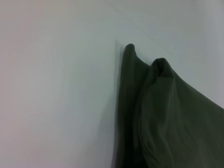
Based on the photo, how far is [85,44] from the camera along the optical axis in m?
0.249

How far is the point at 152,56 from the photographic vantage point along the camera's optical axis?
33.3 centimetres

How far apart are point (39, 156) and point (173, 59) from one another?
0.285 metres

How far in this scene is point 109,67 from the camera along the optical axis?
0.850 feet

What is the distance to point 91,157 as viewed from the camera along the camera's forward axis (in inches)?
7.58

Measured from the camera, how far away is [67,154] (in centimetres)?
17.8

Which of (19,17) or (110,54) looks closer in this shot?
(19,17)

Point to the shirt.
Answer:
[168, 119]

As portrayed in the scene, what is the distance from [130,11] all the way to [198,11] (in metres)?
0.343

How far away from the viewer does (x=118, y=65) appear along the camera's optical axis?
27.1 centimetres

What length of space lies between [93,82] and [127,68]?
0.053 meters

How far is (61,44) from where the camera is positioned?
0.224 meters

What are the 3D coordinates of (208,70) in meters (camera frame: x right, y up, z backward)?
(0.213, 0.032, -0.462)

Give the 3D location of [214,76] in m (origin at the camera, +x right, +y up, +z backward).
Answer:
(0.231, 0.020, -0.472)

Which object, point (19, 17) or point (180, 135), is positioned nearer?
point (19, 17)

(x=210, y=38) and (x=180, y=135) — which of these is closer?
(x=180, y=135)

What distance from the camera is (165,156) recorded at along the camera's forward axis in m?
0.211

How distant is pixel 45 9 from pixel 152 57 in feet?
0.564
